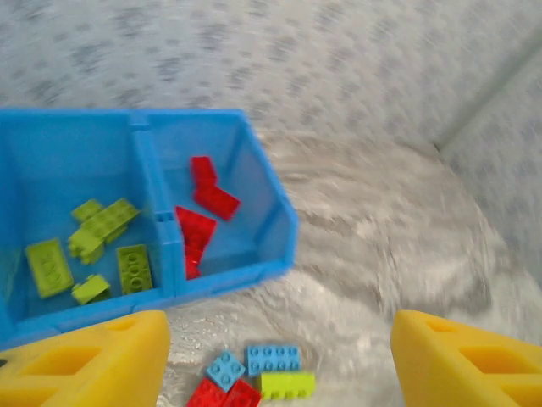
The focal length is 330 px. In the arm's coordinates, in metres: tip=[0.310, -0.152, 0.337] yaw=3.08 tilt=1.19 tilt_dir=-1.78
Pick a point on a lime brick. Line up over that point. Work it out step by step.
Lime brick: pixel (287, 384)
Where the gripper would land: below the picture
Error right in the picture ≈ 0.111 m
Error up in the picture ≈ 0.054 m
Picture right, in the arm's axes = (cos(yaw), sin(yaw)) = (cos(3.08), sin(3.08)) = (-0.998, 0.062)
Picture up, in the arm's axes = (-sin(yaw), cos(yaw)) = (-0.062, -0.998)
Move = error right * picture right + error up * picture up = 0.111 * (-0.998, 0.062) + 0.054 * (-0.062, -0.998) = (-0.114, -0.047) m
Goal = tip + move = (0.310, -0.152) + (-0.114, -0.047) = (0.196, -0.199) m
Distance to move = sqrt((-0.114)^2 + (-0.047)^2) = 0.123 m
Lined up already (within 0.02 m)? 0.123 >= 0.02, so no
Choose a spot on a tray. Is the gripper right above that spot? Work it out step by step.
Tray: pixel (262, 229)
Where the gripper would land: below the picture
Error right in the picture ≈ 0.072 m
Error up in the picture ≈ 0.246 m
Picture right, in the arm's axes = (cos(yaw), sin(yaw)) = (cos(3.08), sin(3.08)) = (-0.998, 0.062)
Picture up, in the arm's axes = (-sin(yaw), cos(yaw)) = (-0.062, -0.998)
Move = error right * picture right + error up * picture up = 0.072 * (-0.998, 0.062) + 0.246 * (-0.062, -0.998) = (-0.087, -0.241) m
Goal = tip + move = (0.310, -0.152) + (-0.087, -0.241) = (0.223, -0.393) m
Distance to move = sqrt((-0.087)^2 + (-0.241)^2) = 0.256 m
Lined up (within 0.02 m)? 0.256 >= 0.02, so no
